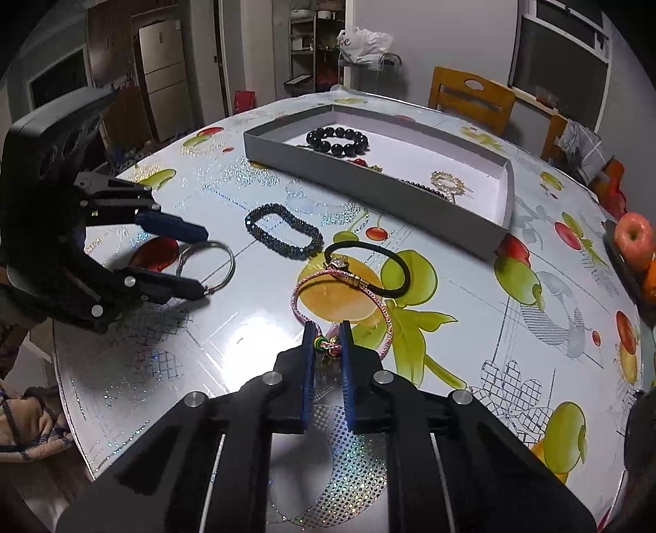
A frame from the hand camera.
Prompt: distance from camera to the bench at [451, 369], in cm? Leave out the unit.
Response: 12.3

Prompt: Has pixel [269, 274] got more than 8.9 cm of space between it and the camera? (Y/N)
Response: Y

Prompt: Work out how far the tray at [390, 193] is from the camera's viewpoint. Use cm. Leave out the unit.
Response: 19.7

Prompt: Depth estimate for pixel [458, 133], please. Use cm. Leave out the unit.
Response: 40.7

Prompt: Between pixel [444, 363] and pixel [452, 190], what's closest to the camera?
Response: pixel [444, 363]

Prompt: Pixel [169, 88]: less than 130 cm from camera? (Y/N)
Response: N

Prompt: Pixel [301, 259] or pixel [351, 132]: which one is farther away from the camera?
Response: pixel [351, 132]

